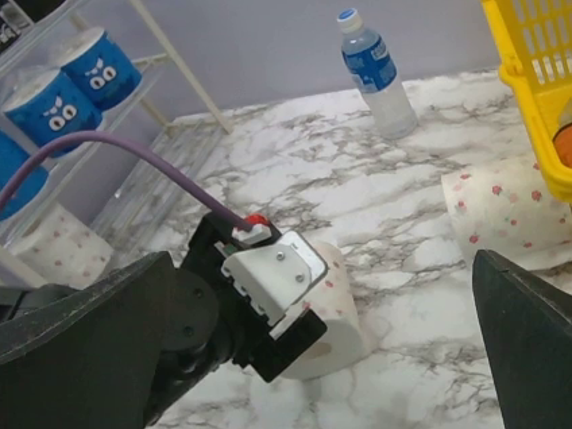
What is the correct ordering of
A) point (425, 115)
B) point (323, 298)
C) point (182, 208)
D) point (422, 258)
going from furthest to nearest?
point (182, 208), point (425, 115), point (422, 258), point (323, 298)

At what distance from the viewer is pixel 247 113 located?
110.2 centimetres

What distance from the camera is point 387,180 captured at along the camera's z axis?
0.764m

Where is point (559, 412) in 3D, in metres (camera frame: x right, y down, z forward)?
(0.047, 0.034, 0.087)

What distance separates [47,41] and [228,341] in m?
0.698

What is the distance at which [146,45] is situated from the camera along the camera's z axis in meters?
1.104

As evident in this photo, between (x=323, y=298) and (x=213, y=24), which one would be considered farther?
(x=213, y=24)

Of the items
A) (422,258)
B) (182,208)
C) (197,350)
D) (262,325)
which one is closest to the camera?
(197,350)

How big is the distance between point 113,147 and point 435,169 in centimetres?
70.9

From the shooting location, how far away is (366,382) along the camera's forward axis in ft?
1.864

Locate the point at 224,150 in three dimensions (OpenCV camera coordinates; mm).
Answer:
(-117, -125, 1045)

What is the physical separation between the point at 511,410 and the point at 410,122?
2.388 ft

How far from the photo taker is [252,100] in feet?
3.642

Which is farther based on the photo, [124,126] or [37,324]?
[124,126]

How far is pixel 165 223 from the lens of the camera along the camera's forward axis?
96.9 cm

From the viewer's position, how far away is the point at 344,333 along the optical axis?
1.821 feet

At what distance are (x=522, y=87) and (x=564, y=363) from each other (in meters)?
0.353

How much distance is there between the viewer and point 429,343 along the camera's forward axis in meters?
0.560

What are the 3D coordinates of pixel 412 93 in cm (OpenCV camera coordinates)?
(21.3, -20.4, 87.4)

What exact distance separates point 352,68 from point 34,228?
51.6 centimetres

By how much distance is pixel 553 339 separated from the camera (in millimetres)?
89

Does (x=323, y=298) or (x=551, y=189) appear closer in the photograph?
(x=551, y=189)

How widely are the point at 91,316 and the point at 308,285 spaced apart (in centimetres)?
27.3
